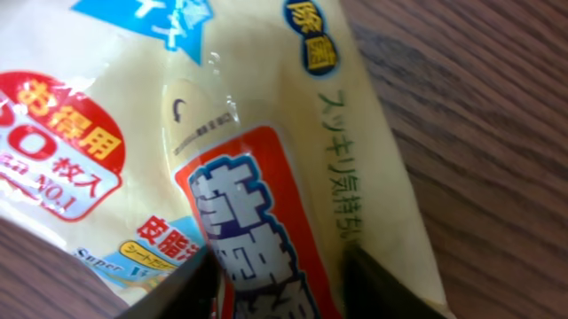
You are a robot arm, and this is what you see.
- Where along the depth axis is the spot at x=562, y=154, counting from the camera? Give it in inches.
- Roughly 4.0 inches.
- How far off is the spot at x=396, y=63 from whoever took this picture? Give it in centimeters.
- Roughly 10.1 centimeters.
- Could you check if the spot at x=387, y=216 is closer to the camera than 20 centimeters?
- Yes.
